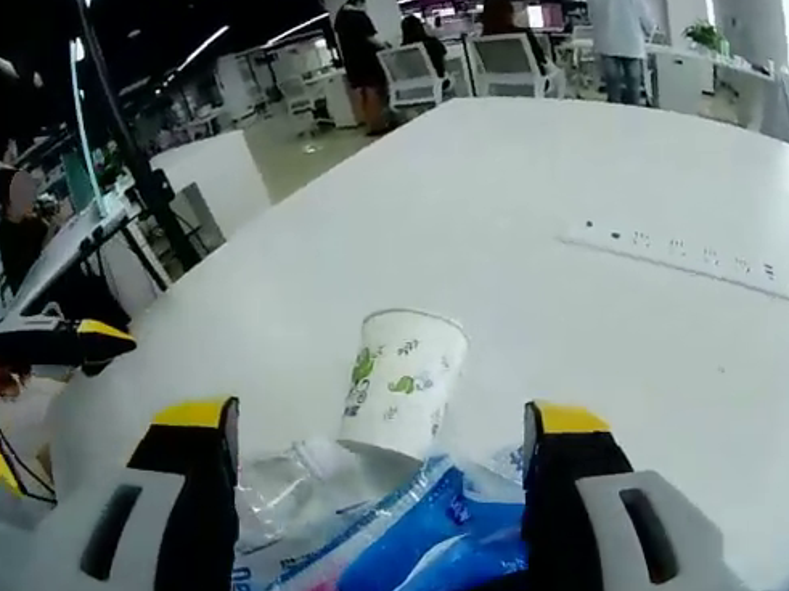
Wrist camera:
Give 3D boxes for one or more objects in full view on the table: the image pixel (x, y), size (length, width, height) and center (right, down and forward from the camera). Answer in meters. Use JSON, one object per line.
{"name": "white paper cup", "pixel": [408, 363], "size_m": [0.076, 0.058, 0.065], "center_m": [0.010, 0.062, 0.193]}

